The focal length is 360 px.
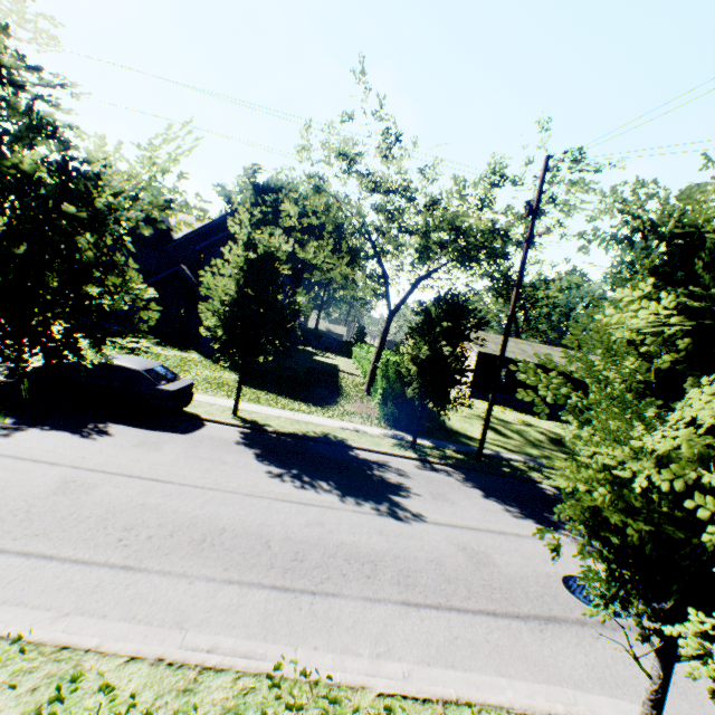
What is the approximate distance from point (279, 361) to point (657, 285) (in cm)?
2537

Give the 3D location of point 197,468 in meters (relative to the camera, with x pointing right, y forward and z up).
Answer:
(-3.89, 8.67, -2.70)

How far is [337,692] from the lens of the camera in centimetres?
385

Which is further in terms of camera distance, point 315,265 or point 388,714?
point 315,265

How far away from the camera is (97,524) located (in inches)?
232

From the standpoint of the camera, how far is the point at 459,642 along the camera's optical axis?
16.5 ft

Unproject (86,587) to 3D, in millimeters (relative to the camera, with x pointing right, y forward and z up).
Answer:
(-3526, 4652, -2988)

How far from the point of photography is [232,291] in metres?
12.3

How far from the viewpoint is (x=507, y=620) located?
566 cm

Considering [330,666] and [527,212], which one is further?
[527,212]

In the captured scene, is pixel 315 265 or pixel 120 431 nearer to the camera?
pixel 120 431

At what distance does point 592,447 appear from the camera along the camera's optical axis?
314 cm

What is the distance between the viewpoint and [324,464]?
10734mm

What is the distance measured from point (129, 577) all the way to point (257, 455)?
5.38 metres

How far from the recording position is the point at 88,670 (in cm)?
354

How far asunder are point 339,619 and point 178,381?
967cm

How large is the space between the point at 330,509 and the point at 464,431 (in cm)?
1322

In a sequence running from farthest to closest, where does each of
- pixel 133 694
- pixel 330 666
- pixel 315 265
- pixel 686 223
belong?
pixel 315 265, pixel 330 666, pixel 133 694, pixel 686 223

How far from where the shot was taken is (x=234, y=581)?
17.3ft

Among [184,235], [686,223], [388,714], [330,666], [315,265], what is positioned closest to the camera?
[686,223]

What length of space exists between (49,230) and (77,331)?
1067mm

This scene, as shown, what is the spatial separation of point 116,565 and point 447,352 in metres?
10.2

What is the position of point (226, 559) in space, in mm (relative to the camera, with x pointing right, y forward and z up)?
(-2100, 5719, -3226)
